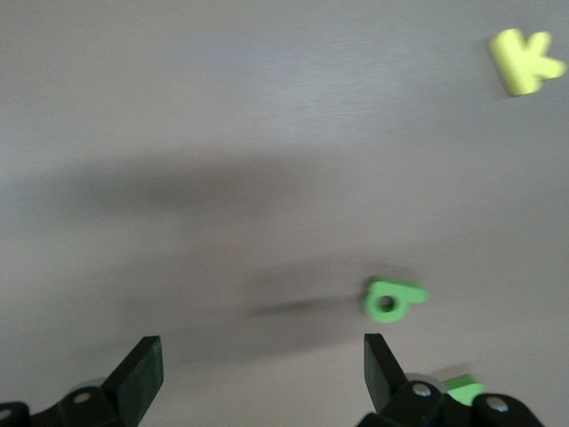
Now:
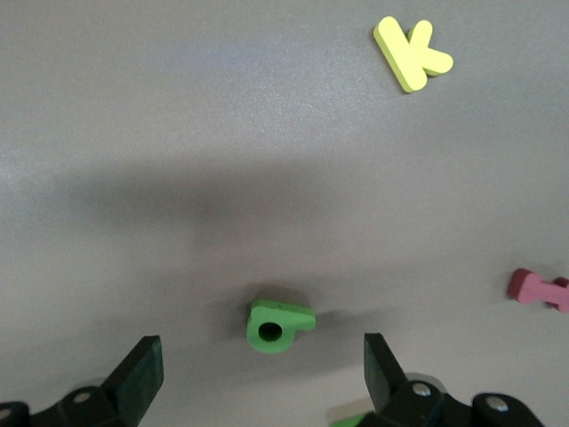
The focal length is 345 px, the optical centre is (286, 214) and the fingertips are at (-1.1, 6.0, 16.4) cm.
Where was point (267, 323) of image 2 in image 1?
[385, 296]
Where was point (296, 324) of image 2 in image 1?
[409, 297]
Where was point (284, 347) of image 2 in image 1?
[399, 316]
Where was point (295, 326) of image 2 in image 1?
[408, 299]
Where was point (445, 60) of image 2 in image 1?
[557, 67]
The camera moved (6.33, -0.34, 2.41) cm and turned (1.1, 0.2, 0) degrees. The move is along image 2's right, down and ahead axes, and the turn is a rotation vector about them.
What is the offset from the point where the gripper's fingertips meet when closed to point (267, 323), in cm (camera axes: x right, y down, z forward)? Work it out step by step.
Match in image 1: (385, 296)
Lens distortion: small
Corrected for the turn = (385, 296) rotated by (-1.1, -0.2, 0) degrees = (384, 303)
Parallax in x = 384 - 267 = 117 px
Pixels from centre = 384 - 286 = 98 px
Depth = (focal length * move right - pixels from centre * move ahead) / parallax = (345 * 6.33 - 98 * 2.41) / 117 = (2183.85 - 236.18) / 117 = 1947.67 / 117 = 16.6 cm
Right of the camera = (x - centre x) * depth / focal length = (267 - 286) * 16.6 / 345 = -0.9 cm
Down from the camera = (y - centre y) * depth / focal length = (323 - 214) * 16.6 / 345 = 5.2 cm
From the fingertips = (right, down, depth) - fingertips = (-0.9, 5.2, 16.6) - (-1.1, 6.0, 16.4) = (0.2, -0.8, 0.2) cm
If I closed now, would that point be between the fingertips? yes
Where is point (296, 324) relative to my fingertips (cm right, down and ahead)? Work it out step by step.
Match in image 1: (409, 297)
Lens distortion: small
Corrected for the turn = (409, 297) rotated by (-1.1, -0.2, 0) degrees = (408, 304)
Parallax in x = 408 - 296 = 112 px
Pixels from centre = 408 - 286 = 122 px
Depth = (focal length * move right - pixels from centre * move ahead) / parallax = (345 * 6.33 - 122 * 2.41) / 112 = (2183.85 - 294.02) / 112 = 1889.83 / 112 = 16.9 cm
Right of the camera = (x - centre x) * depth / focal length = (296 - 286) * 16.9 / 345 = 0.5 cm
Down from the camera = (y - centre y) * depth / focal length = (324 - 214) * 16.9 / 345 = 5.4 cm
From the fingertips = (right, down, depth) - fingertips = (0.5, 5.4, 16.9) - (-1.1, 6.0, 16.4) = (1.6, -0.6, 0.5) cm
If I closed now, would that point be between the fingertips? maybe
